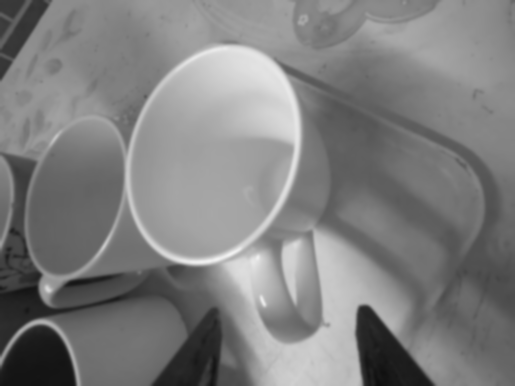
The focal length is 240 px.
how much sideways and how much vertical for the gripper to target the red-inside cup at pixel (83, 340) 11.0 centimeters left; 4.7 centimeters down
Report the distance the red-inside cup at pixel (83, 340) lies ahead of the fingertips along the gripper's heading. 2.3 centimeters
